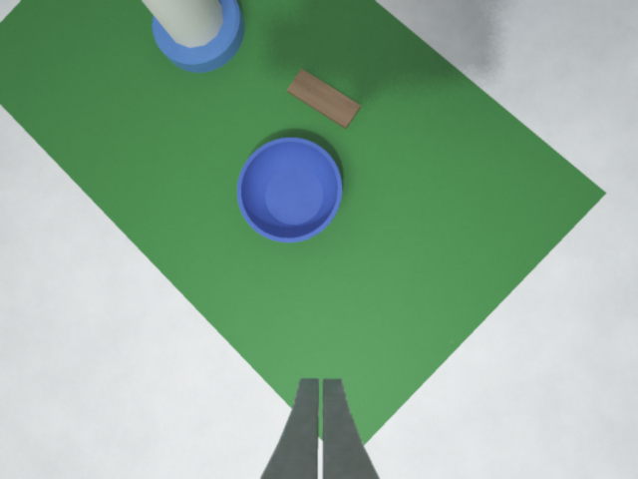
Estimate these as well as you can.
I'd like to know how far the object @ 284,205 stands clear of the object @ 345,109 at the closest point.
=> 3.8cm
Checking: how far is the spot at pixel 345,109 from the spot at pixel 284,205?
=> 10.9cm
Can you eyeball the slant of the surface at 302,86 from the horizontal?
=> 0 degrees
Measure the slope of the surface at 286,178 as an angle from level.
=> 0 degrees
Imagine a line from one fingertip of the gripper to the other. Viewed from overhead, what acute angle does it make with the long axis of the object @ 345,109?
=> 34 degrees
